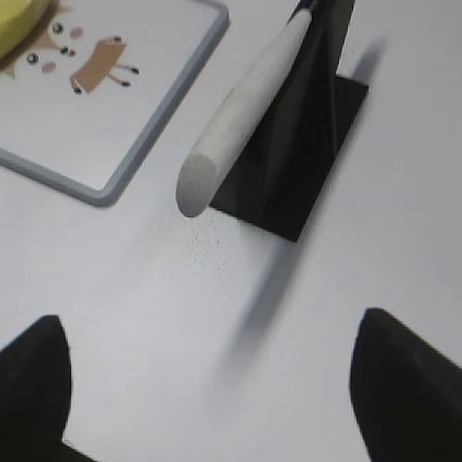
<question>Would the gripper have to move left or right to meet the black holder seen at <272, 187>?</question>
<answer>right</answer>
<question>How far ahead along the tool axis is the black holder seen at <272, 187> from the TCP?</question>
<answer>25.6 cm</answer>
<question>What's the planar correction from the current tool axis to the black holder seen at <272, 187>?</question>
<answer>right by 4.5 cm, down by 4.6 cm</answer>
